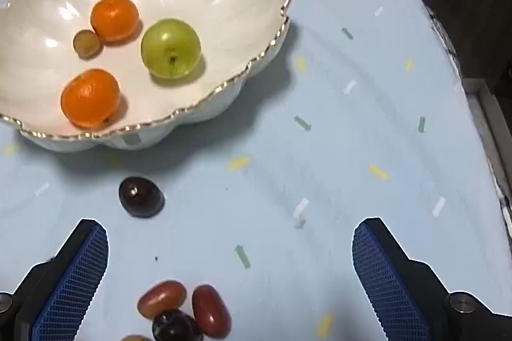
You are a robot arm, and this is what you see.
Query: Edge to edge, how wide is the green apple in centimetres?
Result: ~4.7 cm
Query: What distance separates the mandarin located at column 92, row 96 from the camera in centimetres?
Result: ~27.1 cm
Query: How far is the green apple from where the picture was taken in centimetres?
Result: ~28.9 cm
